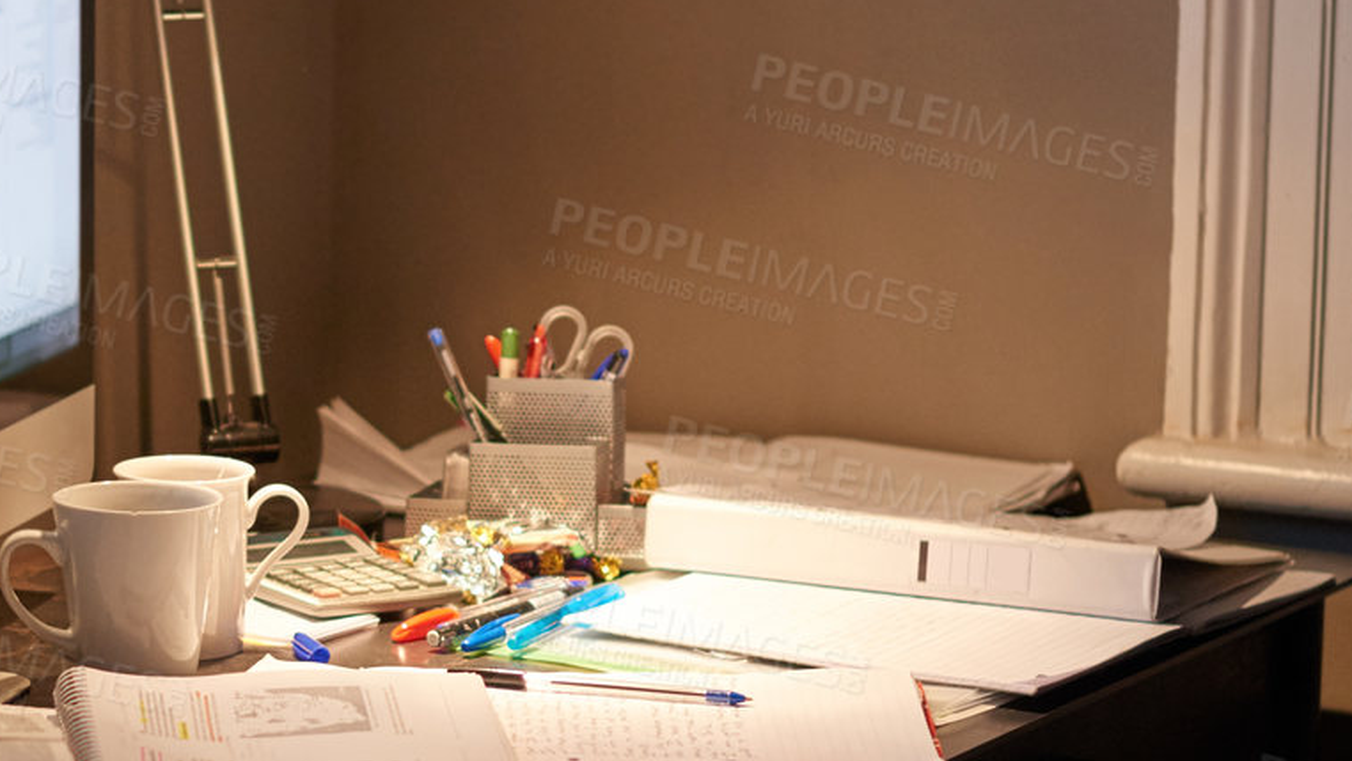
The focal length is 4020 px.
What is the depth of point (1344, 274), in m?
2.589
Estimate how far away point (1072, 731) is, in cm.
210.7
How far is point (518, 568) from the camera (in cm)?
233.1
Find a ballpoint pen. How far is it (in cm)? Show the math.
Pixel: (598, 683)
Edges: (453, 669), (753, 701)
Span in pixels = √((753 - 453)² + (701 - 669)²) = 302 px
Real span ≈ 15.7 cm
Depth = focal length · real span / span in pixels = 4020 · 15.7 / 302 = 209.0 cm
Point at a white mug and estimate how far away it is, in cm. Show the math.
Pixel: (125, 573)
Edges: (59, 651), (197, 486)
Span in pixels = √((197 - 59)² + (651 - 486)²) = 215 px
Real span ≈ 11.1 cm
Depth = focal length · real span / span in pixels = 4020 · 11.1 / 215 = 207.5 cm
